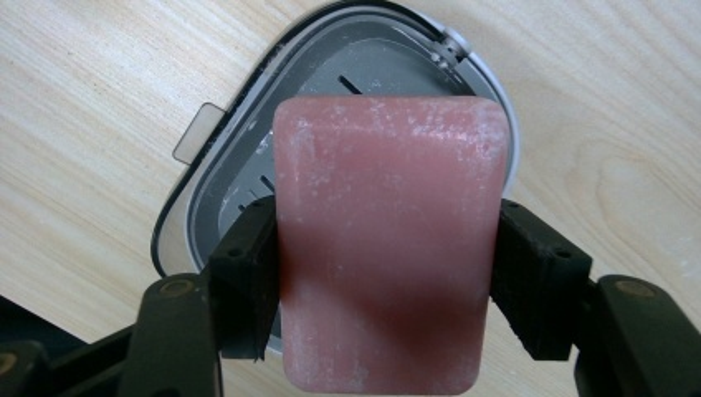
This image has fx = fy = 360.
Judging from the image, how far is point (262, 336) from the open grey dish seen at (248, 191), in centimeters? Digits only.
8.2
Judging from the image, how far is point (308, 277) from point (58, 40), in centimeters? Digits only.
17.0
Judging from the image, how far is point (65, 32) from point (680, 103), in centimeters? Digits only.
26.2
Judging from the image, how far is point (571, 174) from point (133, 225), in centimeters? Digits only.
21.5
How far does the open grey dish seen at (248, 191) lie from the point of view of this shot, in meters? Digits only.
0.146
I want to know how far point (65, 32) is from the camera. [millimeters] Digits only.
156
